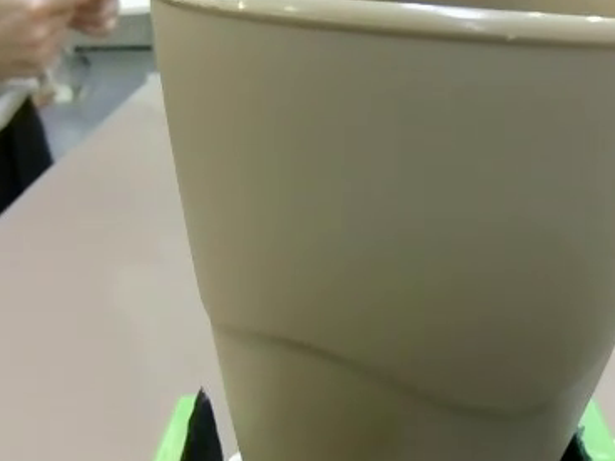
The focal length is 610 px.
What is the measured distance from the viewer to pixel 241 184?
0.068m

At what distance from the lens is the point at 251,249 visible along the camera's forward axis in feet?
0.237

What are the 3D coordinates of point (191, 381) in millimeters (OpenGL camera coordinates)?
(-45, -59, -231)

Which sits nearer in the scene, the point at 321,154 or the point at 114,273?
the point at 321,154

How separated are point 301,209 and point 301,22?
0.020 metres

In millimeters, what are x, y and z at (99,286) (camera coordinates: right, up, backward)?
(-100, -28, -283)

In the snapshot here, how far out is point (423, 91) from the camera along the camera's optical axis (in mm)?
54

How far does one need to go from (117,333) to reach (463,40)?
0.765ft

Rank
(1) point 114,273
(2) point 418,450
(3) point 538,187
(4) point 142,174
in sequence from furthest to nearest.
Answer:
(4) point 142,174 → (1) point 114,273 → (2) point 418,450 → (3) point 538,187

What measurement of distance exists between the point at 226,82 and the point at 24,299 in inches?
9.92

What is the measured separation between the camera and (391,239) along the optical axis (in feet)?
0.208

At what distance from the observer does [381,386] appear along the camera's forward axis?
0.251 ft

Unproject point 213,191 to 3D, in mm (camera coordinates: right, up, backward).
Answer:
(-11, 5, -72)

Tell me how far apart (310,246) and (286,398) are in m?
0.028

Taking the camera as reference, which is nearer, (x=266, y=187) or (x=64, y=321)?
(x=266, y=187)

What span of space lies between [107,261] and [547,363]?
264 mm

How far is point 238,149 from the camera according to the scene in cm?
6.5

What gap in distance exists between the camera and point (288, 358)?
3.12 inches

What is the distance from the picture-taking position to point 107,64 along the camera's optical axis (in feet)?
13.131

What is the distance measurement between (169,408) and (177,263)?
3.89 inches

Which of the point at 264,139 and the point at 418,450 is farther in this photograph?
the point at 418,450

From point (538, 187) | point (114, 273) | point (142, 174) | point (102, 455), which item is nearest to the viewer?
point (538, 187)

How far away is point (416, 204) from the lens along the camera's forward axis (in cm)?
6.1
